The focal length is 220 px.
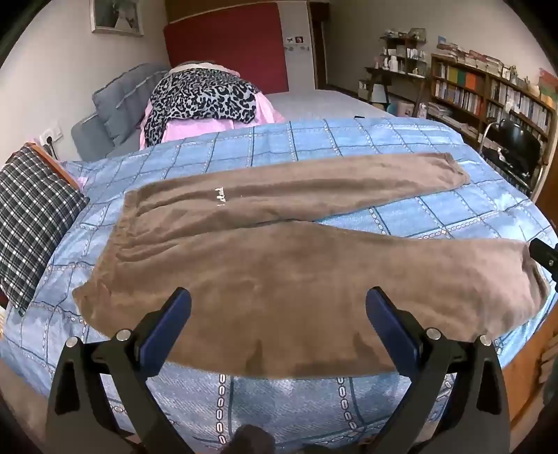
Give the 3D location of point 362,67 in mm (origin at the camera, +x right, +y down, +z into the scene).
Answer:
(1571, -2989, 2875)

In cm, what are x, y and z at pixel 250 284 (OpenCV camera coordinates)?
(-3.6, 7.4, 28.7)

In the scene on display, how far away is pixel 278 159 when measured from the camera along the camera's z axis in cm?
57.9

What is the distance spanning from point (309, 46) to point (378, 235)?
4.179 m

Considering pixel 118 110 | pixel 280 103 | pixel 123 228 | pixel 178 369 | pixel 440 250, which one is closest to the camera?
pixel 178 369

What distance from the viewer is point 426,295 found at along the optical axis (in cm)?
22.8

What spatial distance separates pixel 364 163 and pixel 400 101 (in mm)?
2947

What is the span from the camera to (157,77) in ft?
5.032

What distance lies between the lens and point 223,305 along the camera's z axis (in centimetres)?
26.3

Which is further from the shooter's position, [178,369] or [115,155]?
[115,155]

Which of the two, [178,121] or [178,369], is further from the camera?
[178,121]

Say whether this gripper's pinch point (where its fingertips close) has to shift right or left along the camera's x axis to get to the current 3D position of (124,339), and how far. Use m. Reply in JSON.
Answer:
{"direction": "left", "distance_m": 0.059}

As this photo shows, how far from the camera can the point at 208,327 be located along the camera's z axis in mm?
239

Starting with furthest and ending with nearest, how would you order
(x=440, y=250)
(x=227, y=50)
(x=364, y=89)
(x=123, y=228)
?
1. (x=364, y=89)
2. (x=227, y=50)
3. (x=123, y=228)
4. (x=440, y=250)

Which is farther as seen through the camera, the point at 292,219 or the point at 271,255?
the point at 292,219

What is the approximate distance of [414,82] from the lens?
6.297 ft

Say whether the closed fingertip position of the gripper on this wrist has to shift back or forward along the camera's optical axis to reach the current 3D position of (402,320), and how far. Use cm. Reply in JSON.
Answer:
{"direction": "back", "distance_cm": 5.6}

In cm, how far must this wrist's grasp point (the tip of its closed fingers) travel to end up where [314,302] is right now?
14.5

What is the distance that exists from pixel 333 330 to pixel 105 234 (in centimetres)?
51.9

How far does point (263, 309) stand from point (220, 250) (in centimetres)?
12.6

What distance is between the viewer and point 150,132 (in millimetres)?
1064

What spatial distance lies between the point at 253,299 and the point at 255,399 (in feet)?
0.423

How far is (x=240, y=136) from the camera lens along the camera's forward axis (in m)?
0.680

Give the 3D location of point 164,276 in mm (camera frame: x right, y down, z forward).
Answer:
(-176, 73, 298)

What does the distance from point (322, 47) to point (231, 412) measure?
6555 mm

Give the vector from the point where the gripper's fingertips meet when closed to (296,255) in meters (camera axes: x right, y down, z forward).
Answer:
(0.030, 0.004, 0.188)

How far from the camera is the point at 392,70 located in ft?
6.827
